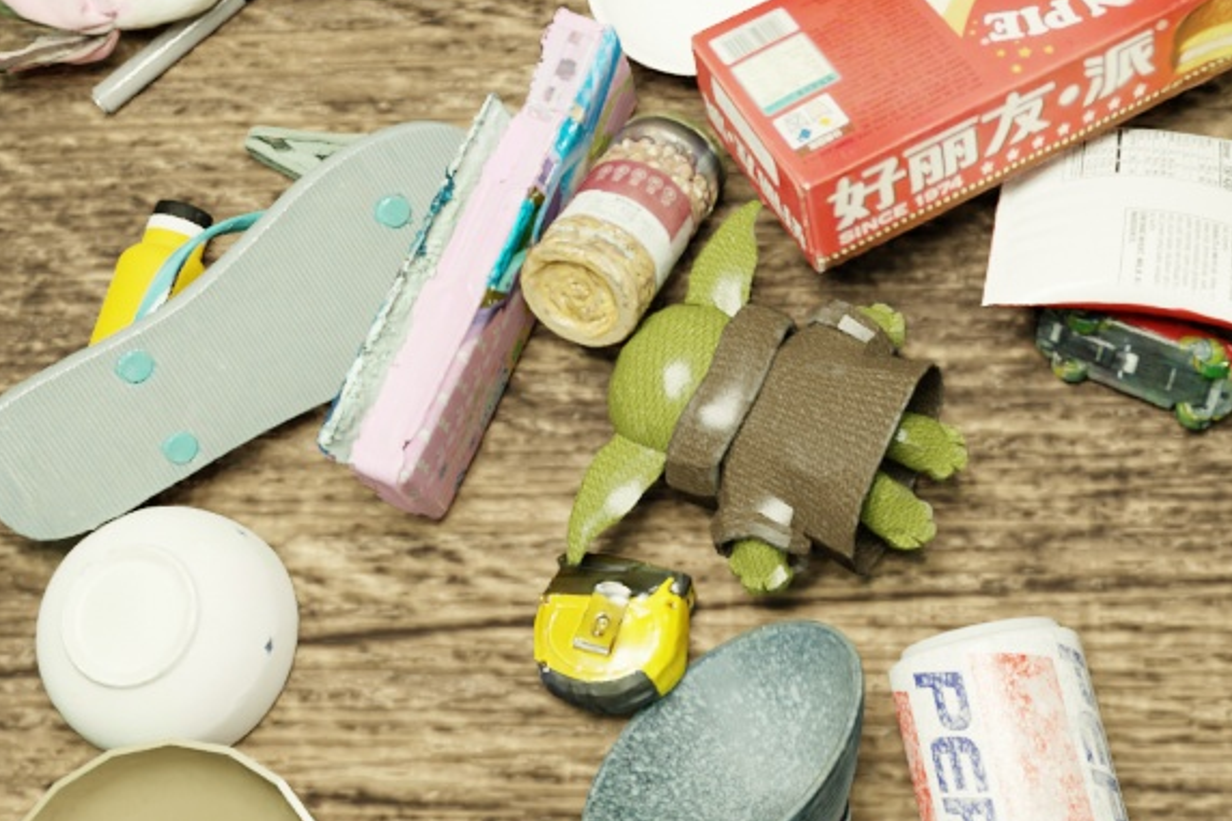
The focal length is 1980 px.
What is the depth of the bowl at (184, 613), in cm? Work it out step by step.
Edges: (35, 628), (298, 628)
Physical span ≈ 11.5 cm
Apparent span = 298 - 35 = 263 px
Distance from the camera = focal length * physical span / apparent span = 1980 * 11.5 / 263 = 86.6 cm
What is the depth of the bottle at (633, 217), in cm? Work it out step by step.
Edges: (688, 123), (554, 334)
Physical span ≈ 11.1 cm
Apparent span = sqrt((688 - 554)^2 + (334 - 123)^2) = 250 px
Distance from the camera = focal length * physical span / apparent span = 1980 * 11.1 / 250 = 87.9 cm
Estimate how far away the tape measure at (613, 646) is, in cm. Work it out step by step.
Edges: (613, 556), (613, 716)
Physical span ≈ 6.8 cm
Apparent span = 716 - 556 = 160 px
Distance from the camera = focal length * physical span / apparent span = 1980 * 6.8 / 160 = 84.2 cm
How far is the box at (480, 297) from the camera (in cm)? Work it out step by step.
Edges: (595, 25), (380, 497)
Physical span ≈ 23.4 cm
Apparent span = sqrt((595 - 380)^2 + (497 - 25)^2) = 519 px
Distance from the camera = focal length * physical span / apparent span = 1980 * 23.4 / 519 = 89.3 cm
